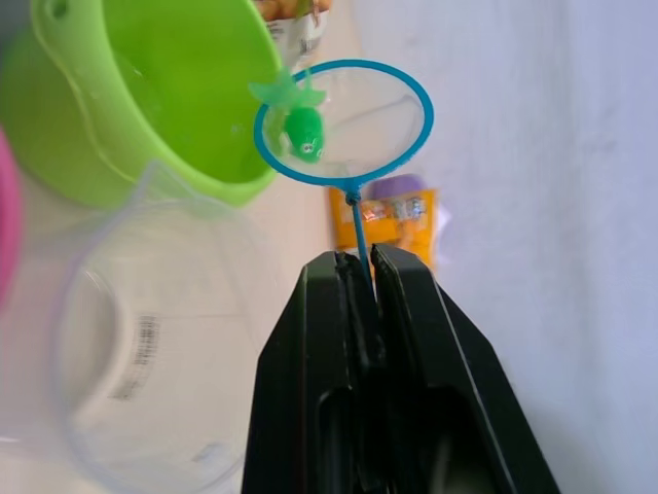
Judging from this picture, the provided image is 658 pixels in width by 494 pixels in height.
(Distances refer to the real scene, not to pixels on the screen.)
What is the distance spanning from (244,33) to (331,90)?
72mm

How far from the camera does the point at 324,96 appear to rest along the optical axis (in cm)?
18.0

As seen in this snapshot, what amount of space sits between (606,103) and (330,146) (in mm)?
508

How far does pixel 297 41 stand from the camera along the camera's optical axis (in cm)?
33.3

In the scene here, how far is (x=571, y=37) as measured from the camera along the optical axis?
1.691 feet

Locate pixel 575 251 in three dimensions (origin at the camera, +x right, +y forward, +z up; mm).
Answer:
(359, 582, -12)

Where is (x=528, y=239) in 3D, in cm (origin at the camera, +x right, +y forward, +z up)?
(30.0, 60.4, 0.6)

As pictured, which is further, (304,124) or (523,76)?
(523,76)

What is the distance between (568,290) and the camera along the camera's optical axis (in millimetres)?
604

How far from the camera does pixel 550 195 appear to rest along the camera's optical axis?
57.0 cm

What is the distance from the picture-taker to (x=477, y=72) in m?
0.574

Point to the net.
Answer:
(345, 122)

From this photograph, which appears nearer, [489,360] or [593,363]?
[489,360]

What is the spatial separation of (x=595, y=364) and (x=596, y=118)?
1.212ft

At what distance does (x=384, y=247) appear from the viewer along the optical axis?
0.282ft

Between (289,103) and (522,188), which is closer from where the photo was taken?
(289,103)

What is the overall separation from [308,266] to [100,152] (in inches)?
5.22

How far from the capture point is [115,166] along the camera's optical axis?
0.555ft
